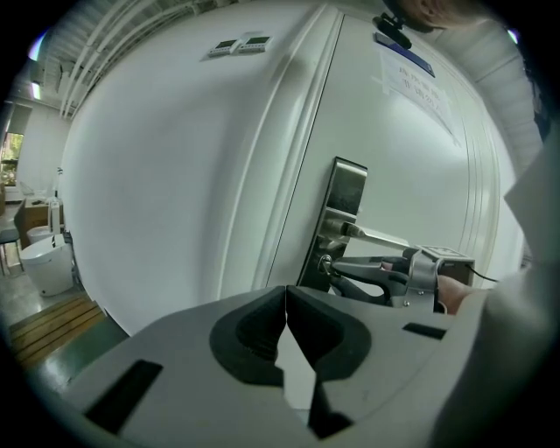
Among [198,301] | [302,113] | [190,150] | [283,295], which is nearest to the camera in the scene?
[283,295]

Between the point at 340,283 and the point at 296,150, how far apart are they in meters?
0.24

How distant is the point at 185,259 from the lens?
263mm

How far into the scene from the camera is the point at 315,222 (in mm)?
244

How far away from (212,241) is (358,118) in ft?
1.33

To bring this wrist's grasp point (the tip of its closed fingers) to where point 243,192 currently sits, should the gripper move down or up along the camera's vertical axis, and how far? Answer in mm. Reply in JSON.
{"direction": "up", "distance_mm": 105}

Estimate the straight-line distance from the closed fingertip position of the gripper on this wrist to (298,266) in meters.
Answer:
0.15

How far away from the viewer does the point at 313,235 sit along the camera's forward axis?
243 mm

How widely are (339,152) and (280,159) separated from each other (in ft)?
0.38

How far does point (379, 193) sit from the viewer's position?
0.23 m

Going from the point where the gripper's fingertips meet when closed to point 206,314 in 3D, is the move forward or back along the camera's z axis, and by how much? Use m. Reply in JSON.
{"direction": "back", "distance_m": 0.053}

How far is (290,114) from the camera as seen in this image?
0.694ft

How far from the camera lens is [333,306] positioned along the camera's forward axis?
6.6cm

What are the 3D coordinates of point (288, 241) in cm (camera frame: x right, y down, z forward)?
(1.2, 3.7, 25.0)

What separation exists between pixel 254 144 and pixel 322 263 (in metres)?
0.25

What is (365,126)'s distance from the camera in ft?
0.71

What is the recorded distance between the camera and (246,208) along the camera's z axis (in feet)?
0.74

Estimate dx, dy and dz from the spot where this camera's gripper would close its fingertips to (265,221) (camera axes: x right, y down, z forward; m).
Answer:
(-0.038, -0.054, 0.130)

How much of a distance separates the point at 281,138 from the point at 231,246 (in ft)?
0.71

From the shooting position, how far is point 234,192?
8.60 inches

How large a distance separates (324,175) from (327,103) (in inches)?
6.63

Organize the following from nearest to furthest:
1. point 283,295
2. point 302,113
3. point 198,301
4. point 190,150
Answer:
point 283,295
point 302,113
point 190,150
point 198,301

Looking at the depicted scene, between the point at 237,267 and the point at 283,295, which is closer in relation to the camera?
the point at 283,295

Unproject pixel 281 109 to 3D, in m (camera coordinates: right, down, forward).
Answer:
(-0.001, -0.213, 0.206)

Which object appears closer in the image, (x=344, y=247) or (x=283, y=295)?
(x=283, y=295)

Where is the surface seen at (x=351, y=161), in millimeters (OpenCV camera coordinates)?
(136, -118, 228)

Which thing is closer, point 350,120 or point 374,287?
point 350,120
